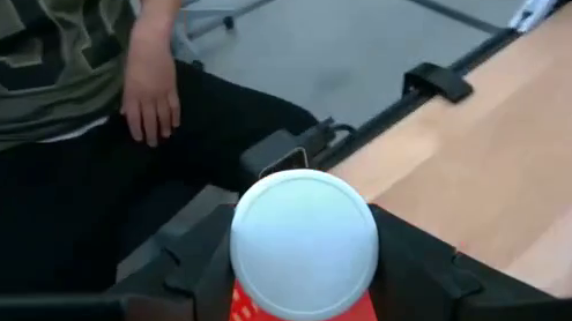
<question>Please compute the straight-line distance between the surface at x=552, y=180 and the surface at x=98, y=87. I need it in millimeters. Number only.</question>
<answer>536</answer>
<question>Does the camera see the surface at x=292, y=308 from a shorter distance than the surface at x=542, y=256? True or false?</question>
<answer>True</answer>
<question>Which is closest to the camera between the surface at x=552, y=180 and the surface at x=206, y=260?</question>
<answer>surface at x=206, y=260</answer>
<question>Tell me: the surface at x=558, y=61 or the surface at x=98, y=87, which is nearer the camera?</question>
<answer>surface at x=558, y=61</answer>
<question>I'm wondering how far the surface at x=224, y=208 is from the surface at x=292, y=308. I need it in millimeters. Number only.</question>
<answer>32</answer>
